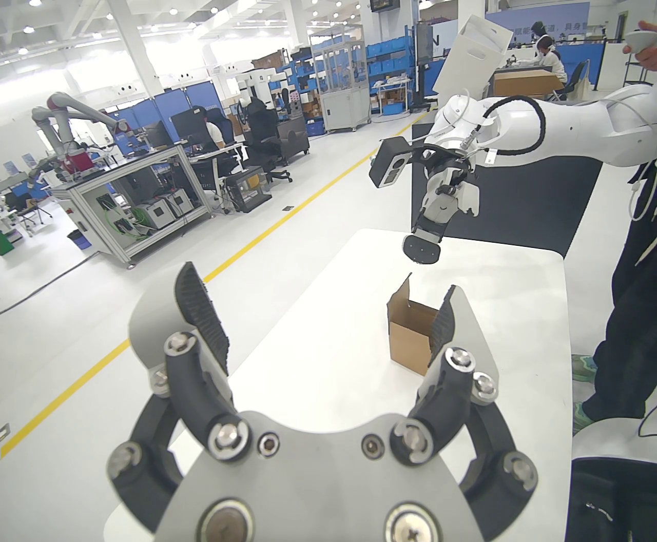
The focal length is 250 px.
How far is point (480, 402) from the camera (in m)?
0.07
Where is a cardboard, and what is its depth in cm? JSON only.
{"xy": [532, 81], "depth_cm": 84.2}
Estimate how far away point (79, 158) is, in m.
2.22
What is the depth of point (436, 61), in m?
5.34
